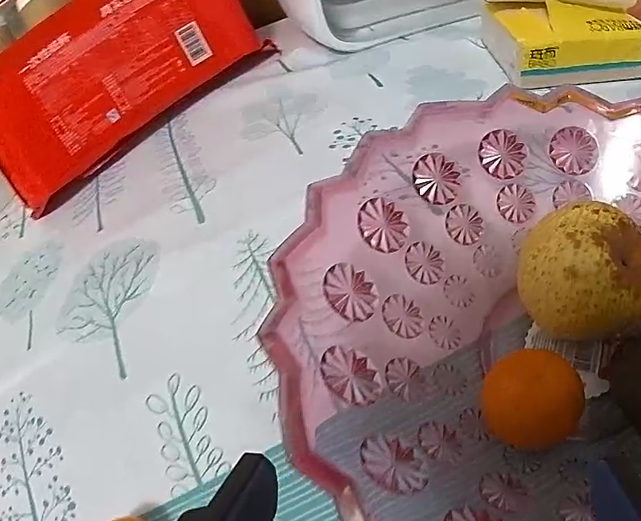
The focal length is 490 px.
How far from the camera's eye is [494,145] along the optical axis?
0.260m

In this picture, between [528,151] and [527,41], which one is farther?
[527,41]

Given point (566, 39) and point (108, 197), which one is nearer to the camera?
point (566, 39)

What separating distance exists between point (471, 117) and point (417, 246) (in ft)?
0.266

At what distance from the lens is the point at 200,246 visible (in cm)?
33.8

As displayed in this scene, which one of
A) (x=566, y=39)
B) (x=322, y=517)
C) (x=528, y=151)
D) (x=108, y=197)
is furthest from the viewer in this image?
(x=108, y=197)

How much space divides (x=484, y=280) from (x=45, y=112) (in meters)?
0.399

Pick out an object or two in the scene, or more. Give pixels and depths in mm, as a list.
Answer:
- table (113, 273): 349 mm

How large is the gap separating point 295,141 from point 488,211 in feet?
0.597

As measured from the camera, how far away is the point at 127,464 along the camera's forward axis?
0.816ft

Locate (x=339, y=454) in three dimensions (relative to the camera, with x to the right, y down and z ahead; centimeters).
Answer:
(0.5, 6.7, 16.1)

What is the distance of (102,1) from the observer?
0.376 m

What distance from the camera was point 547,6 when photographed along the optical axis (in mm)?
329

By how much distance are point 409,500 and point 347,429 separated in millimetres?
36

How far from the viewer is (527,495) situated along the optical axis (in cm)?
16.5

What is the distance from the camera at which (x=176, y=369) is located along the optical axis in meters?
0.279

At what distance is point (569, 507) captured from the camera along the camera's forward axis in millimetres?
155

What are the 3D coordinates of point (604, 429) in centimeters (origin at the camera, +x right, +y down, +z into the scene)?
(13.1, 7.7, 19.0)
